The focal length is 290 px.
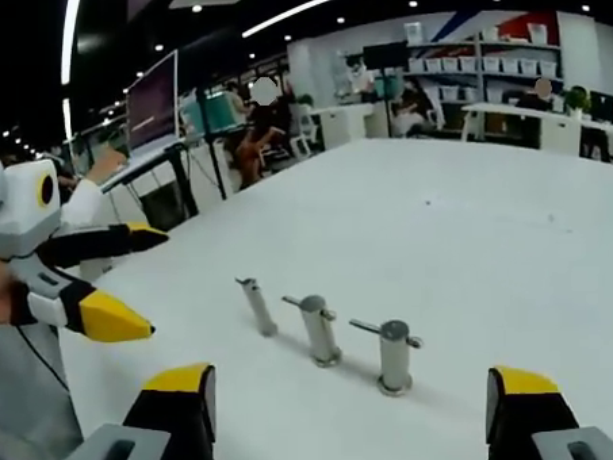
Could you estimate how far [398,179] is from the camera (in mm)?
608

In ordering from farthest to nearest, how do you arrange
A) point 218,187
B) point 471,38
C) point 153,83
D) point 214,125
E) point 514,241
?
1. point 471,38
2. point 218,187
3. point 214,125
4. point 153,83
5. point 514,241

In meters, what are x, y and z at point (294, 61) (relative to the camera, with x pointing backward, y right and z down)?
(-5.386, -0.344, -3.597)

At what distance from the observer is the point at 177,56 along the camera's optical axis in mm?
586

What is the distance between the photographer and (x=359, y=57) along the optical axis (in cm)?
472.9

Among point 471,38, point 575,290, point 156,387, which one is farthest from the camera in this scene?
point 471,38

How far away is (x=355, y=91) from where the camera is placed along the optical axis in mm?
4324

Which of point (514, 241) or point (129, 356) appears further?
point (514, 241)

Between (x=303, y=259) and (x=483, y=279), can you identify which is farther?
(x=303, y=259)

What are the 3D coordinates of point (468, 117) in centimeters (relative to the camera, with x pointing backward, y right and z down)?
(-255.4, 170.0, -124.6)

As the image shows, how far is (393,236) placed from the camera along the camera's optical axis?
393 millimetres

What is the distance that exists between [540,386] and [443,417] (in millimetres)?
117

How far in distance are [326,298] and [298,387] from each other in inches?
4.44

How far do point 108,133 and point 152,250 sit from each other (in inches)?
191.19

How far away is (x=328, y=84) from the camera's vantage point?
538.8cm

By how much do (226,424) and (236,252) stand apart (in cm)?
28.6

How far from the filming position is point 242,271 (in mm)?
387

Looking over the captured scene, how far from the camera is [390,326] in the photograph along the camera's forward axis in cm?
16.8

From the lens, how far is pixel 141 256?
0.510m

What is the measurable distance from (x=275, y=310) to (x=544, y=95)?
4260 mm

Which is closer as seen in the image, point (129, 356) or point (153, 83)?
point (129, 356)

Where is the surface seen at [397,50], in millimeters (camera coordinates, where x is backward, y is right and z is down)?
(-3245, 1164, -2488)

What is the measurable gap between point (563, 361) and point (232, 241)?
0.486 meters
